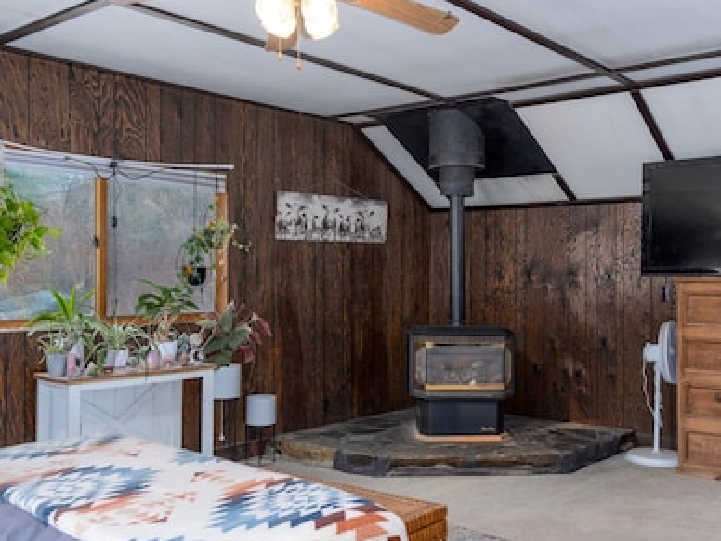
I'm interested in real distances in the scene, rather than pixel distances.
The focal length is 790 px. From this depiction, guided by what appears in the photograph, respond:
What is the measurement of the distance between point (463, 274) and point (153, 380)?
2.22 m

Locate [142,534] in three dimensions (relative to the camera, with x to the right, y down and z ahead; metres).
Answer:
(-0.45, 0.55, 1.72)

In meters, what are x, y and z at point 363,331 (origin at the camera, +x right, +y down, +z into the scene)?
(0.03, 0.45, 5.84)

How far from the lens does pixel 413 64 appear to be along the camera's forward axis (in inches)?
161

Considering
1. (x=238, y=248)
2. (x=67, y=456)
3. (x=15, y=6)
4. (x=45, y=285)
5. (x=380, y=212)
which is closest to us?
(x=67, y=456)

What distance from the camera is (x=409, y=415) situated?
19.3 ft

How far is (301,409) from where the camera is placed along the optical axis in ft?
17.7

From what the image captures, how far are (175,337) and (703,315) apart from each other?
118 inches

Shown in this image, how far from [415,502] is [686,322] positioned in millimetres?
2751

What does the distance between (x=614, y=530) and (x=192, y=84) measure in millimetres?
3308

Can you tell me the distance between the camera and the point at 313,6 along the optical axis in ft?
7.85

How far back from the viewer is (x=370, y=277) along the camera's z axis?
591cm

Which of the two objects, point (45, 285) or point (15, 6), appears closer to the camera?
point (15, 6)

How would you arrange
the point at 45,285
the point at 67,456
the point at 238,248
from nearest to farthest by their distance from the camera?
the point at 67,456 < the point at 45,285 < the point at 238,248

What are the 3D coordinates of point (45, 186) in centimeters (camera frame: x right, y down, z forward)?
(-159, -43, 425)

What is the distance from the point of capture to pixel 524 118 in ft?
16.4

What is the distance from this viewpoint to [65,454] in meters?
2.49

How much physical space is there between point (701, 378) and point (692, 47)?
74.9 inches

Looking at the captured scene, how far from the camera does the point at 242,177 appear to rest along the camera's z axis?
508cm

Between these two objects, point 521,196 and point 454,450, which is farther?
point 521,196

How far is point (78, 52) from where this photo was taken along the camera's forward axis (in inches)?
162

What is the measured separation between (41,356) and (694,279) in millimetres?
3549

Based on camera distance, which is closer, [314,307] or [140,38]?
[140,38]
